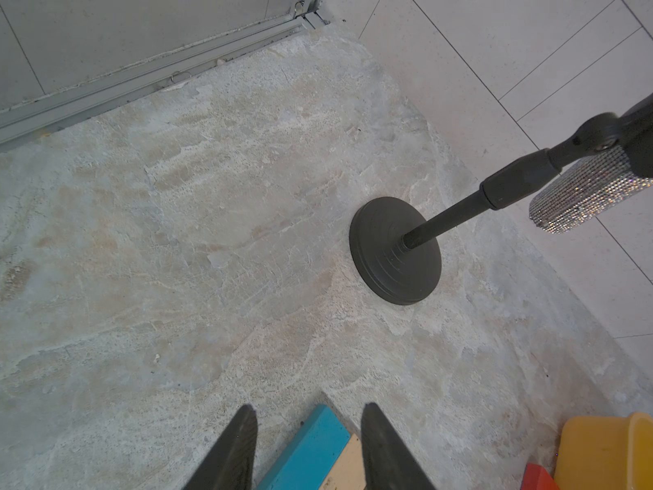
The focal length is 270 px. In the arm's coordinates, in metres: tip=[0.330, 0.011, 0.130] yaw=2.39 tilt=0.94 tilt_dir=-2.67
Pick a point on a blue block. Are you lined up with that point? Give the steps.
Blue block: at (301, 468)
Where the gripper would land if it went straight down: (240, 395)
Error right in the image ≈ 0.042 m
Error up in the image ≈ -0.042 m
Image right, in the arm's axes = (cos(yaw), sin(yaw)) = (cos(2.39), sin(2.39)) = (-0.731, 0.683)
Image up, in the arm's axes = (-sin(yaw), cos(yaw)) = (-0.683, -0.731)
Move = error right × image right + error up × image up = 0.042 × (-0.731, 0.683) + (-0.042) × (-0.683, -0.731) = (-0.002, 0.059) m
Goal = tip + move = (0.330, 0.011) + (-0.002, 0.059) = (0.328, 0.070) m
Length of the move = √((-0.002)² + 0.059²) = 0.059 m
Lined up (within 0.02 m)? 0.059 ≥ 0.02, so no
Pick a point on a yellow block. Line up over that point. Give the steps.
Yellow block: at (347, 473)
Where the gripper would land if it went straight down: (240, 395)
Error right in the image ≈ 0.076 m
Error up in the image ≈ -0.048 m
Image right, in the arm's axes = (cos(yaw), sin(yaw)) = (cos(2.39), sin(2.39)) = (-0.731, 0.683)
Image up, in the arm's axes = (-sin(yaw), cos(yaw)) = (-0.683, -0.731)
Move = error right × image right + error up × image up = 0.076 × (-0.731, 0.683) + (-0.048) × (-0.683, -0.731) = (-0.023, 0.087) m
Goal = tip + move = (0.330, 0.011) + (-0.023, 0.087) = (0.307, 0.098) m
Length of the move = √((-0.023)² + 0.087²) = 0.090 m
Lined up to begin with (within 0.02 m)? 0.090 ≥ 0.02, so no
